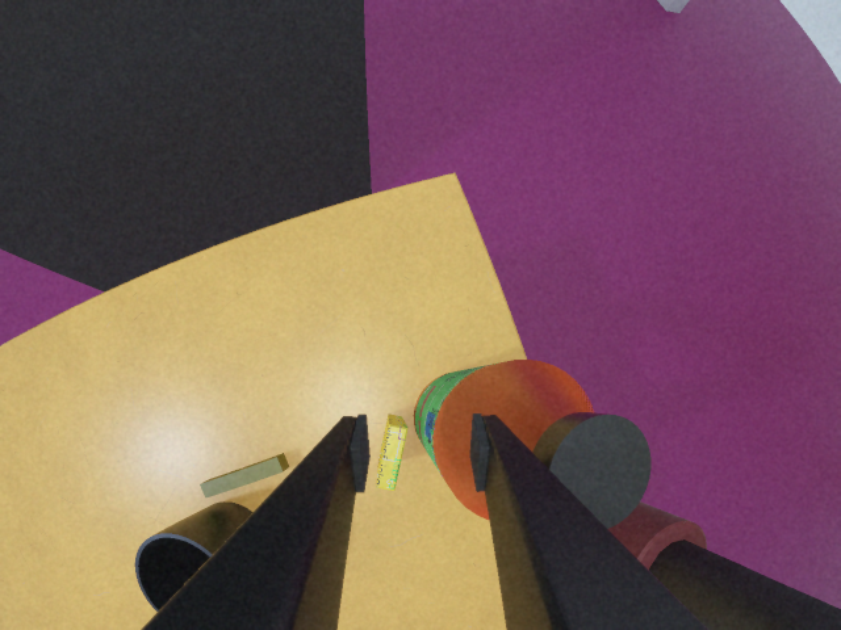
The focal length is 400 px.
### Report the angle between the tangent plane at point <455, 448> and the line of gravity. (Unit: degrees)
27 deg

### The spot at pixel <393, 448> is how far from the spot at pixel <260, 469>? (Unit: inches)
4.3 inches

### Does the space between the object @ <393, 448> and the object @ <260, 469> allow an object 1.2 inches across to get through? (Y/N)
Y

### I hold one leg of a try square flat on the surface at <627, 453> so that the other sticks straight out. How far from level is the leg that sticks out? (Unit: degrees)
90 deg

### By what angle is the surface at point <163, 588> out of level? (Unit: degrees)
88 deg

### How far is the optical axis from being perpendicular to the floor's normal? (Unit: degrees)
79 deg

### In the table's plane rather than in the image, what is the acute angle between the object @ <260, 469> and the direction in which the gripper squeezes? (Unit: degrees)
22 deg

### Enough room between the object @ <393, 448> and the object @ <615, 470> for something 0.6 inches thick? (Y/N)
N

